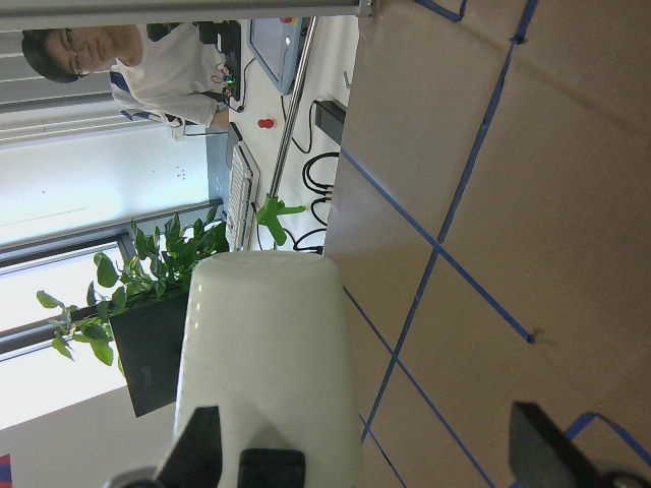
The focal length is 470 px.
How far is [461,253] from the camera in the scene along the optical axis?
557 millimetres

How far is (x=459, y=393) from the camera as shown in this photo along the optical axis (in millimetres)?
629

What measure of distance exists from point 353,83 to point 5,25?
16.00 inches

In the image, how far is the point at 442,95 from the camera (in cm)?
51.7

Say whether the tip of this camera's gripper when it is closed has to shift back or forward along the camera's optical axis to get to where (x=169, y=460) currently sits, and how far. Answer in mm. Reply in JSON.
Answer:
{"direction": "back", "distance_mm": 47}

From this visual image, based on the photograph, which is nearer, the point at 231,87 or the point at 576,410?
the point at 576,410

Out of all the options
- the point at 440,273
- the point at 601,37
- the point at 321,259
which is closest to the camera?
the point at 321,259

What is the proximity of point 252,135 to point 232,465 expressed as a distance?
1.150 metres

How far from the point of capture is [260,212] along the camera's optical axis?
101.4cm

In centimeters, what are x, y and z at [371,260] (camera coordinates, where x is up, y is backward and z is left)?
(-2.6, -73.8, -6.9)

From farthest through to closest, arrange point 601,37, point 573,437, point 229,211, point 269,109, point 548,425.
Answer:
point 229,211
point 269,109
point 573,437
point 601,37
point 548,425

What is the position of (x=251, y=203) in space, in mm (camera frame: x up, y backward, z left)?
(115, -1352, 217)

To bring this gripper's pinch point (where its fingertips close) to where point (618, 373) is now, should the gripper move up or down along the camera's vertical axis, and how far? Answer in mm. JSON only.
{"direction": "down", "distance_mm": 58}

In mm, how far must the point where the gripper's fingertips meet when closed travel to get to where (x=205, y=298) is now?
68

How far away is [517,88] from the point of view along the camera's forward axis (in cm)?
43.5

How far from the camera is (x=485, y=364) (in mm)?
569

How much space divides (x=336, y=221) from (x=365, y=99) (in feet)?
0.754

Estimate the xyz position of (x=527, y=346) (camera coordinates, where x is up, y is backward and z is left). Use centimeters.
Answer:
(-10.9, -50.4, -21.3)

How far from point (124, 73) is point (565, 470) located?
165.1 centimetres

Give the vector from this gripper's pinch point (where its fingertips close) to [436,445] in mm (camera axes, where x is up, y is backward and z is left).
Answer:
(-246, -550, -152)

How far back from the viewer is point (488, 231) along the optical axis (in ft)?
1.673

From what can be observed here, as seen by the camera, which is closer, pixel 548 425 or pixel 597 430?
pixel 548 425

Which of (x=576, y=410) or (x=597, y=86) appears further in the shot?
(x=576, y=410)

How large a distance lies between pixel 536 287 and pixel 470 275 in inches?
3.53

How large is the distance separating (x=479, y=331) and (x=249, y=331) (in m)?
0.457

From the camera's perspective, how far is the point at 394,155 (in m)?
0.621

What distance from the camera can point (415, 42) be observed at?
534mm
